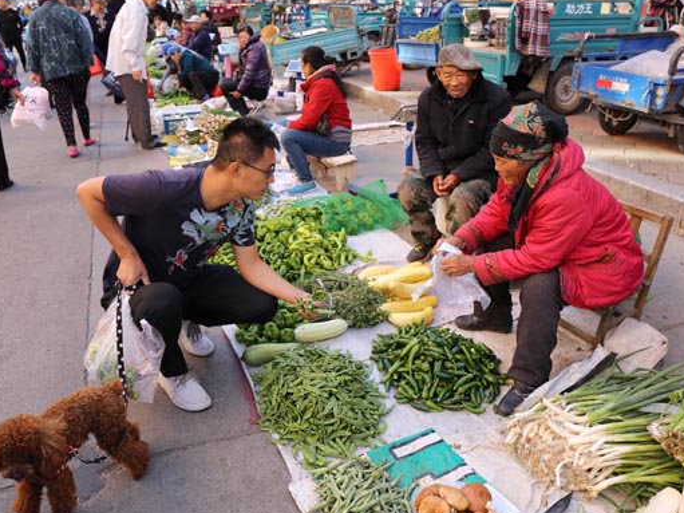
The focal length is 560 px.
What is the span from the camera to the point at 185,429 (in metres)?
2.91

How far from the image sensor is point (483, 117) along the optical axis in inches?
160

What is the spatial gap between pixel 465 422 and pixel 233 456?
1.17 meters

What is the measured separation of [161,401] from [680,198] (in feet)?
14.9

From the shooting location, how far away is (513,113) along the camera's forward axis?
9.27 feet

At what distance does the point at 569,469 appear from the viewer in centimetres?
238

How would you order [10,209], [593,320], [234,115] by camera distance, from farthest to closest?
[234,115], [10,209], [593,320]

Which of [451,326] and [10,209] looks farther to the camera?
[10,209]

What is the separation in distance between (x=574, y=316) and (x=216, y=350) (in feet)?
7.66

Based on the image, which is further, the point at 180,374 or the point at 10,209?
the point at 10,209

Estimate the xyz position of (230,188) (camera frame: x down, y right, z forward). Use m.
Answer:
(-0.33, -0.53, 2.69)

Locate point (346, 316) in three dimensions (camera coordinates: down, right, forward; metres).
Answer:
(0.39, 0.03, 3.64)

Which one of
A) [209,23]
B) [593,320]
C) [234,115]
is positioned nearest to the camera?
[593,320]

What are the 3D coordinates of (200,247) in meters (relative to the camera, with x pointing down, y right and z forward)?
(-0.05, -0.74, 2.93)

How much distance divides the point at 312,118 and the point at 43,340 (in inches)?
130

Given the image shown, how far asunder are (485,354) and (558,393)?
21.4 inches

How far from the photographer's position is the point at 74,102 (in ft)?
26.0

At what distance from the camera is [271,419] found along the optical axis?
114 inches

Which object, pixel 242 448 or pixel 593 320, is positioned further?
pixel 593 320

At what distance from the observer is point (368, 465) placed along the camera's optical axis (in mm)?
2536

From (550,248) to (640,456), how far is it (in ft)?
3.25

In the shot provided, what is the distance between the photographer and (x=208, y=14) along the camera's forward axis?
16117mm

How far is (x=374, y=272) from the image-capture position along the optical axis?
4.15 meters
